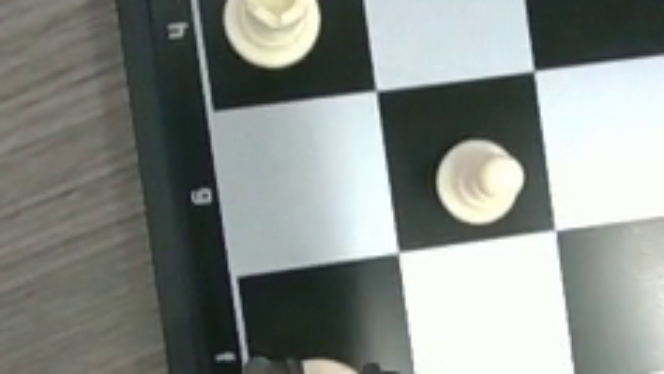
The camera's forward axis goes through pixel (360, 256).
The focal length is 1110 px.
Tell me the x, y and z of the white pawn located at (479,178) as seen from the camera, in inches, with x right, y down, z forward.
0.9, -0.6, 7.9

